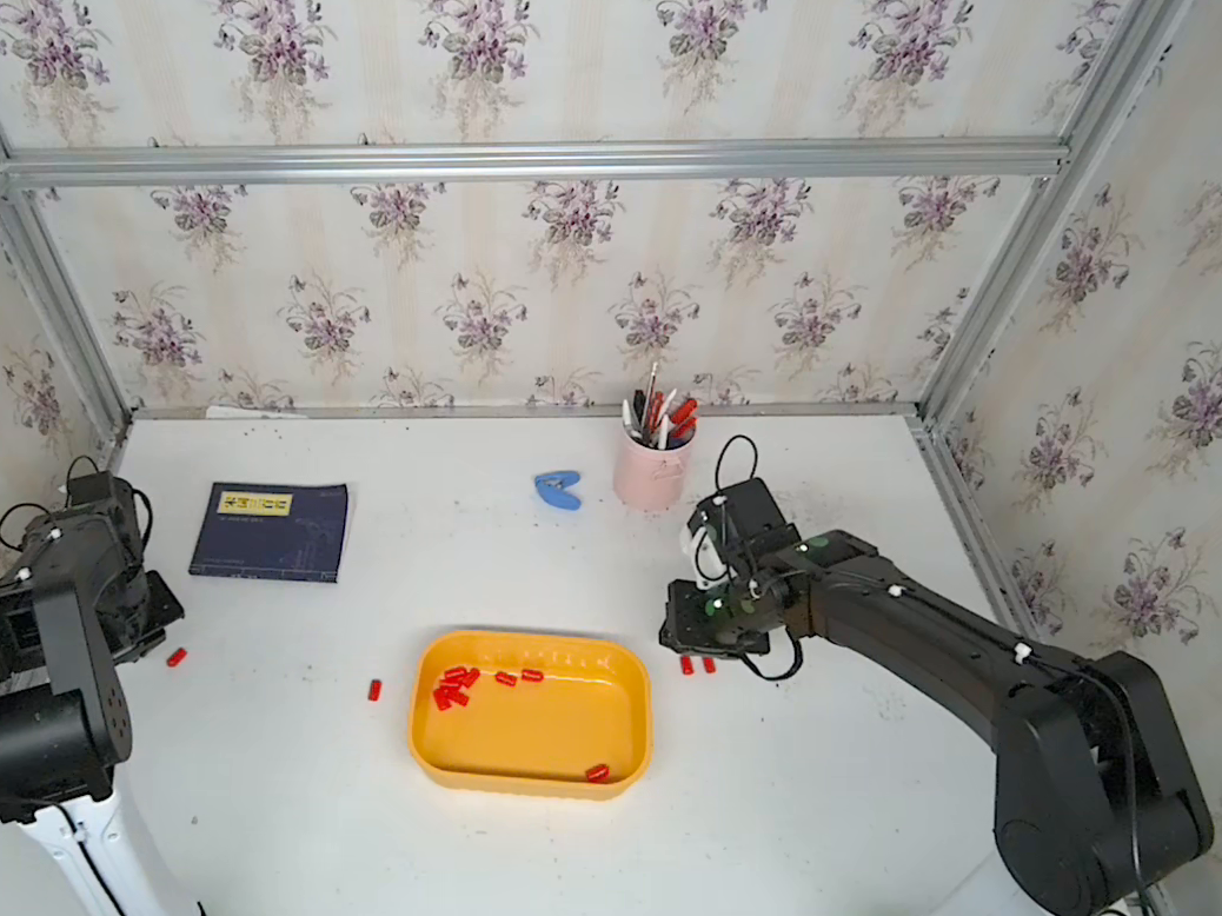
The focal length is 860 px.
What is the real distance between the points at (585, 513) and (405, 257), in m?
0.40
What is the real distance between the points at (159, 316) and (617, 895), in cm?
89.7
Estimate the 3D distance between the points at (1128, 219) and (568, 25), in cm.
63.2
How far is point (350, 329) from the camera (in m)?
1.17
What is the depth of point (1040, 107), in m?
0.95
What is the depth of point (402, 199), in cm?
103.5
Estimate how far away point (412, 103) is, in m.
0.94
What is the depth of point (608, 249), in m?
1.08
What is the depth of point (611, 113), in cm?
96.0
